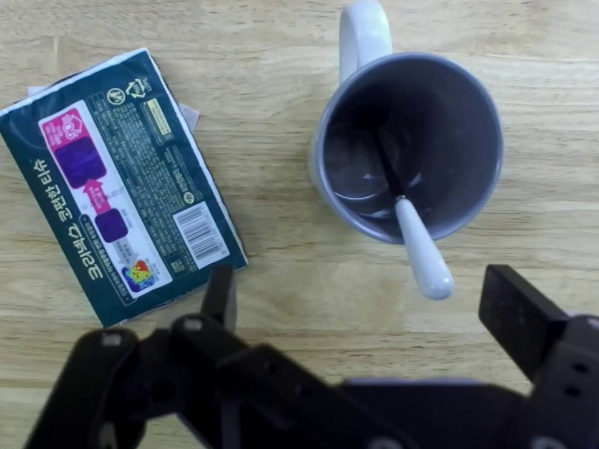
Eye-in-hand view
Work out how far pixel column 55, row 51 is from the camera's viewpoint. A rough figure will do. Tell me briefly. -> Around 0.31 m.
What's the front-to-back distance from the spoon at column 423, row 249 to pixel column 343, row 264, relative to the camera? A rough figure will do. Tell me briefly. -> Close to 0.15 m.
